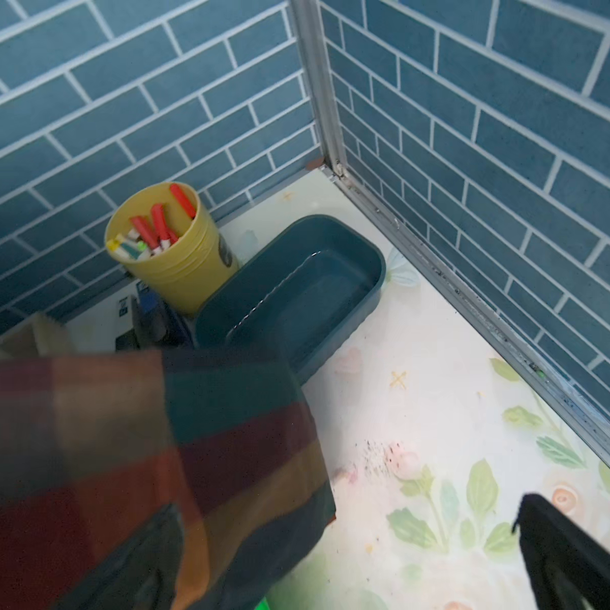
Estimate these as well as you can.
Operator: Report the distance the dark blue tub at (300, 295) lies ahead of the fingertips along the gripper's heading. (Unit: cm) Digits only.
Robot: 41.5
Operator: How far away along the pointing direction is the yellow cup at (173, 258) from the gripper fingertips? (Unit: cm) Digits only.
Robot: 32.0
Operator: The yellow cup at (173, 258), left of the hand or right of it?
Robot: left
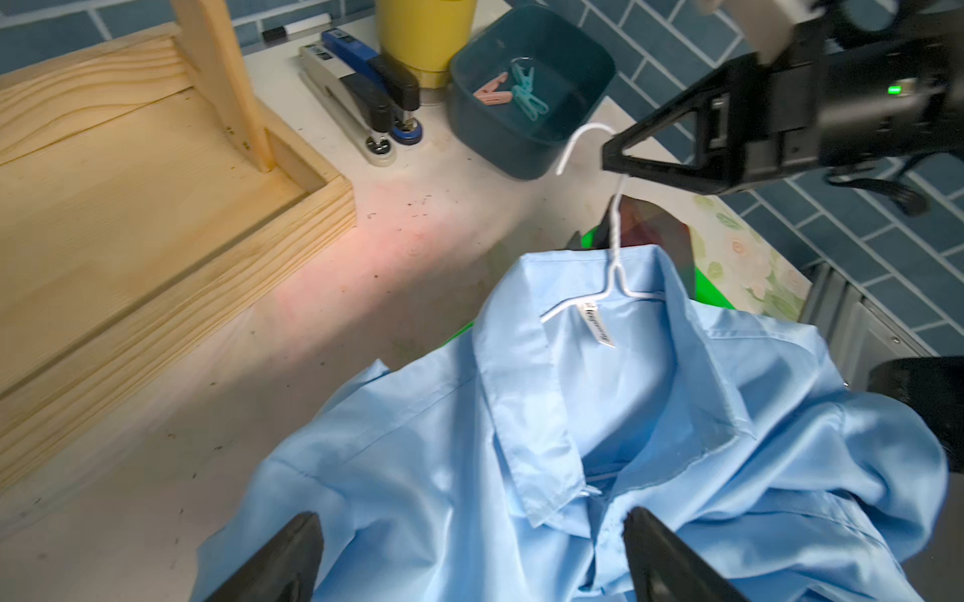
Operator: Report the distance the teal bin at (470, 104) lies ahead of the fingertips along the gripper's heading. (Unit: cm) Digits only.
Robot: 37.1
